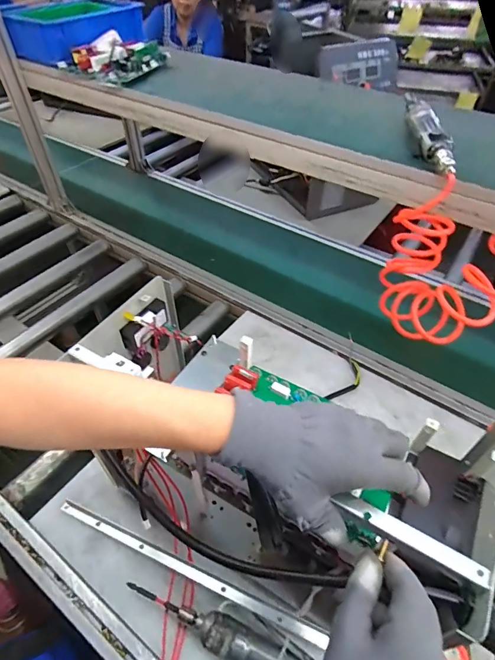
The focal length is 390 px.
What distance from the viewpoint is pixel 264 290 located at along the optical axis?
109.7 centimetres

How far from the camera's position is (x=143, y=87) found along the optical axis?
0.83 meters

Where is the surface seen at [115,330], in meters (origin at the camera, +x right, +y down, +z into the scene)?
(-0.167, 0.001, 0.492)

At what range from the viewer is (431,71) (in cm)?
230.4

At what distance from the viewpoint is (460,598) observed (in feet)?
1.03

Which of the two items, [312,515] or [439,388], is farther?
[439,388]

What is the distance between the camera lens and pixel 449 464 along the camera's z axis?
0.41 meters

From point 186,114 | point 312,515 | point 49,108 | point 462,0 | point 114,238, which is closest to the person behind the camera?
point 312,515

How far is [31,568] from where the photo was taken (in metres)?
0.56

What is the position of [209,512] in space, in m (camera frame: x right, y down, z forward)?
(-0.059, 0.281, 0.601)

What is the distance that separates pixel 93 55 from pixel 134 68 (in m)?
0.11

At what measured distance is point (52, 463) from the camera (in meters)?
0.69

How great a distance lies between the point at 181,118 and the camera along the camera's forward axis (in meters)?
0.80

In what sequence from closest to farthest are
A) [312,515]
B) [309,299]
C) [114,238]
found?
[312,515]
[309,299]
[114,238]

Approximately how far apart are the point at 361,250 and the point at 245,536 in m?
0.92

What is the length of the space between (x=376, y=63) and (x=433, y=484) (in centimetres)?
106.4

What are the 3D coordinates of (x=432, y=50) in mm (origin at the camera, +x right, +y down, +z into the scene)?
(1054, -1592, 2217)

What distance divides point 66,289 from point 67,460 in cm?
80.5

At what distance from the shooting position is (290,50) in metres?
1.26

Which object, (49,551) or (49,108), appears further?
(49,108)

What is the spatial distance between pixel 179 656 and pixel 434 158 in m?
0.76

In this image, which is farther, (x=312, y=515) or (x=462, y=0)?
(x=462, y=0)

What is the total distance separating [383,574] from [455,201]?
0.49 meters
